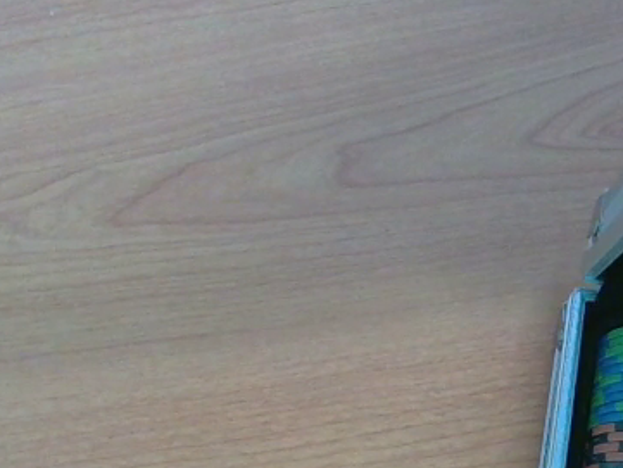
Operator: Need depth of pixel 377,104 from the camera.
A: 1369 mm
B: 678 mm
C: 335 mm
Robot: C
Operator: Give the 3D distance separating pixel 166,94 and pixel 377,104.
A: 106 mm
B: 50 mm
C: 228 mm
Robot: A
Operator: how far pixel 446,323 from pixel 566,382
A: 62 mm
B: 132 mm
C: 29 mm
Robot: A
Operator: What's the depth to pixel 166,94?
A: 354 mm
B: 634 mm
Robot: A
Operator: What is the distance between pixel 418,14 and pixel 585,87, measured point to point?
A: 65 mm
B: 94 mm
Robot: B
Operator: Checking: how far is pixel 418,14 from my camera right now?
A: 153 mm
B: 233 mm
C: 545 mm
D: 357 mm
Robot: D
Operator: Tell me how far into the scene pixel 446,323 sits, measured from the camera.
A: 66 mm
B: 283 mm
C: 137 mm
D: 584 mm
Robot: B
